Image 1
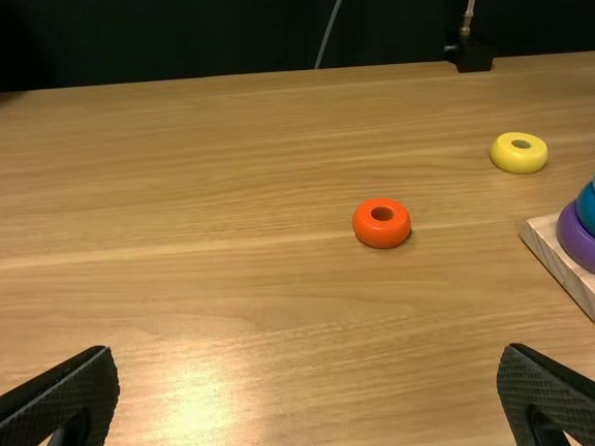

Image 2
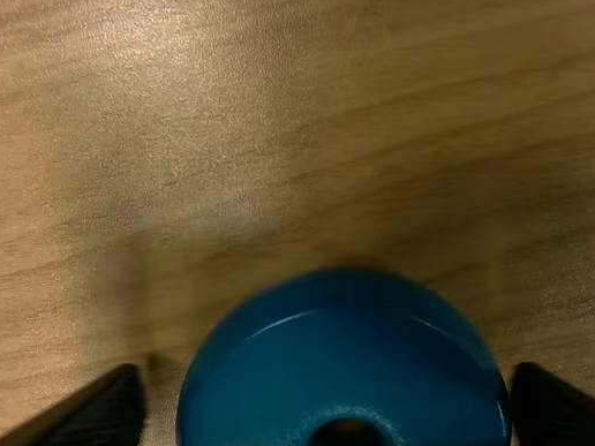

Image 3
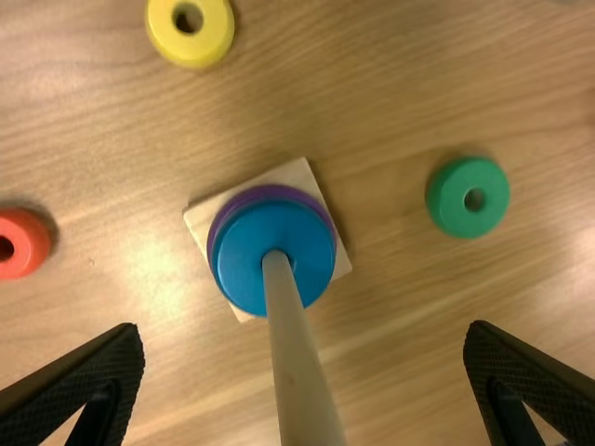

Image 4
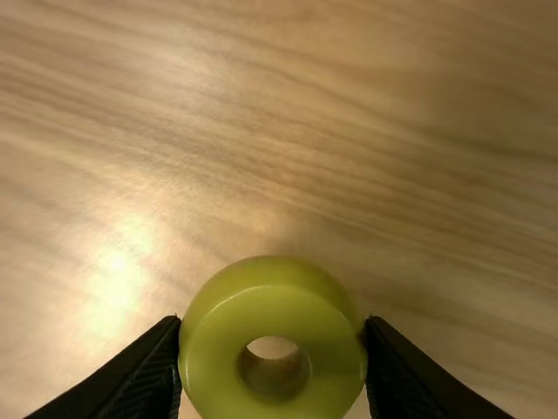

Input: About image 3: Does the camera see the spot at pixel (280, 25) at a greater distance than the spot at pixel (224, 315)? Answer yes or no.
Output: no
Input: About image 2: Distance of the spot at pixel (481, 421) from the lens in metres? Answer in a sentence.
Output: It's about 0.079 meters away.
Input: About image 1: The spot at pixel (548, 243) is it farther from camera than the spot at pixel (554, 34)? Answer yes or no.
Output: no
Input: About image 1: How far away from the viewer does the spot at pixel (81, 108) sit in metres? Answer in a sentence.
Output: It's roughly 0.518 meters from the lens.
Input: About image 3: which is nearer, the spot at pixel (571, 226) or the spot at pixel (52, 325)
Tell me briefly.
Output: The spot at pixel (52, 325).
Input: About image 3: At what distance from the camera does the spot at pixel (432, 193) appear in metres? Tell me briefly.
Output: Depth: 0.252 meters.
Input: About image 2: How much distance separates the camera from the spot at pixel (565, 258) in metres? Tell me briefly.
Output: About 0.093 meters.
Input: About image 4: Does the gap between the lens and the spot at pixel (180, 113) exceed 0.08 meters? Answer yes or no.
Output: yes
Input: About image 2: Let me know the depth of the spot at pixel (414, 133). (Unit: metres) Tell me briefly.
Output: Estimated at 0.088 meters.
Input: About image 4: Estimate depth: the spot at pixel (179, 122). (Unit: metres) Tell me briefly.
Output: 0.138 meters or so.
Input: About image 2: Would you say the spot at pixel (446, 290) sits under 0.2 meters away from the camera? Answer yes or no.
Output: yes
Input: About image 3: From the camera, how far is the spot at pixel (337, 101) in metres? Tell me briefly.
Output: Maybe 0.239 meters.
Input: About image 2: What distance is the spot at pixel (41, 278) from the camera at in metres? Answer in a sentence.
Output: The depth is 0.096 meters.
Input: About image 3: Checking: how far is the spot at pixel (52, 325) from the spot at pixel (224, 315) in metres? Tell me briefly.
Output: About 0.113 meters.
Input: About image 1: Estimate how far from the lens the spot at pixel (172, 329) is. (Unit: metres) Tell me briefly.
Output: Depth: 0.255 meters.
